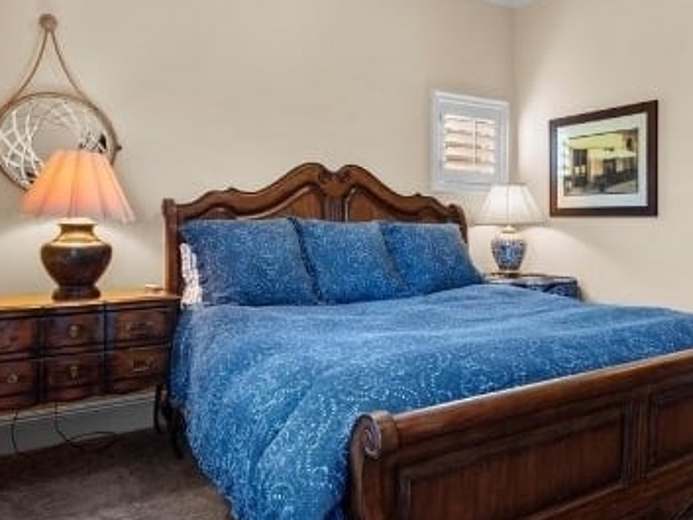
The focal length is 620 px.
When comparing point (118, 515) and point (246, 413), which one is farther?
point (118, 515)

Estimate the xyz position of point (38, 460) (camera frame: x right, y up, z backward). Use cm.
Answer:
(-142, -92, -309)

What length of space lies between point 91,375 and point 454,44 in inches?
128

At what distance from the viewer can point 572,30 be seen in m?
4.18

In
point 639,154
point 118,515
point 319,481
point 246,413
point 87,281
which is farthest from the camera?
point 639,154

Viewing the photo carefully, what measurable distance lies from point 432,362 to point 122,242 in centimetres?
227

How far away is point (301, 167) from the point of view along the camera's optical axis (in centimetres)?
386

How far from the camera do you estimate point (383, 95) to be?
4177mm

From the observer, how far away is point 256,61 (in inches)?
147

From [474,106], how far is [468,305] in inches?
85.0

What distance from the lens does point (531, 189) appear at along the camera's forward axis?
15.1 feet

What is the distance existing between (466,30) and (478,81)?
1.26ft

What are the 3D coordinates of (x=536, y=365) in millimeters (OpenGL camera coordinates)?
(562, -309, -1781)

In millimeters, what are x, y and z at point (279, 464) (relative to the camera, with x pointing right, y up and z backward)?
(-152, -482, -1518)

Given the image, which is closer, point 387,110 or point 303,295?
point 303,295

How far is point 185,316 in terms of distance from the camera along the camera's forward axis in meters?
3.00

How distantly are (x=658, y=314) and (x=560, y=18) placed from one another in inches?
109

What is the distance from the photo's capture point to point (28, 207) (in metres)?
2.86

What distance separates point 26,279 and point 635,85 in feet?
12.0

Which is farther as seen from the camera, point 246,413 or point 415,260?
point 415,260

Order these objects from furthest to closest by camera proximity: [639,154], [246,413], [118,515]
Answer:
[639,154], [118,515], [246,413]

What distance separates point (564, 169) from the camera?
4273 mm

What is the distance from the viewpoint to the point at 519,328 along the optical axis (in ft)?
7.14
